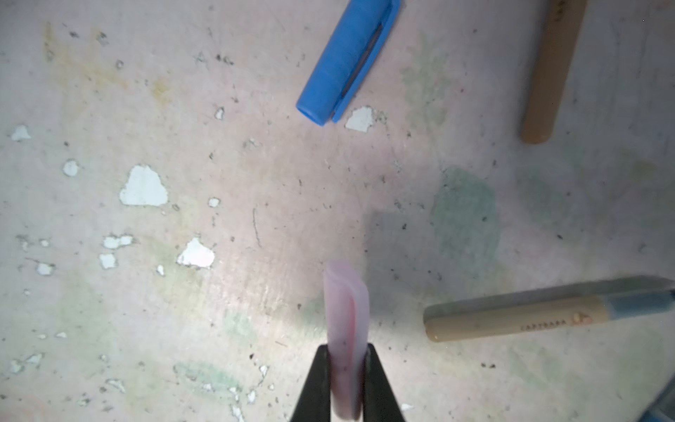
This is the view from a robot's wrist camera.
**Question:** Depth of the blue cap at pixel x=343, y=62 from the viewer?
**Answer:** Approximately 8.9 centimeters.

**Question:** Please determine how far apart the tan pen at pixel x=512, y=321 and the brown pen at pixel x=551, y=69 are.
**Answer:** Best guess: 10.1 centimeters.

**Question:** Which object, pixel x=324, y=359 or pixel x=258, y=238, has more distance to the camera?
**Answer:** Pixel x=258, y=238, it's more distant.

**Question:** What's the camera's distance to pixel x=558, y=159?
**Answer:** 10.6 centimeters or so.

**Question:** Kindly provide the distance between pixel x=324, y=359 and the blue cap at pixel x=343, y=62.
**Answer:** Approximately 10.2 centimeters.

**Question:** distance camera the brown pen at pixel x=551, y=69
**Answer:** 9.4 centimeters, roughly.

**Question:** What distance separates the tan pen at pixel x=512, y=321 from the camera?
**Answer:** 11.0 centimeters from the camera.

